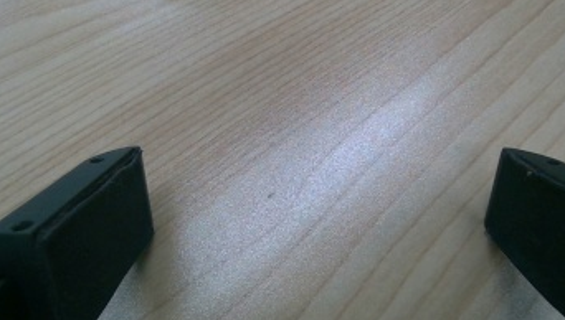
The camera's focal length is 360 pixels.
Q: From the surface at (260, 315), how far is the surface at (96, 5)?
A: 4.7 in
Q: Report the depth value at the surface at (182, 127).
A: 4.3 in
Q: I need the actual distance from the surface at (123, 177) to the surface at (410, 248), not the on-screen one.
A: 2.9 in
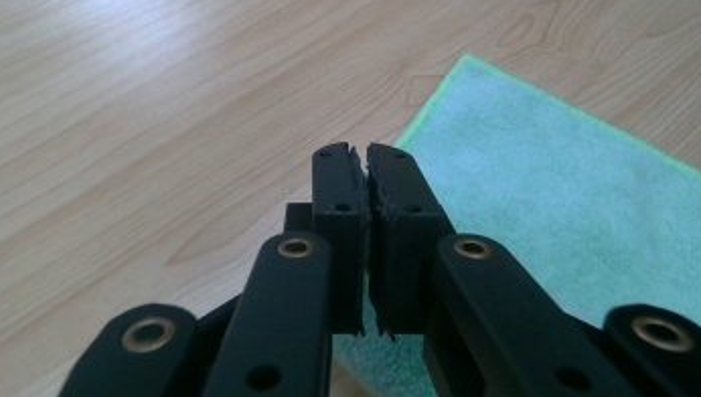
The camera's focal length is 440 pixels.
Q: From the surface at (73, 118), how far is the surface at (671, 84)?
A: 11.6 in
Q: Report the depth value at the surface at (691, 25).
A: 10.3 in
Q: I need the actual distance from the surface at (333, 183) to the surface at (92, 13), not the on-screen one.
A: 7.8 in
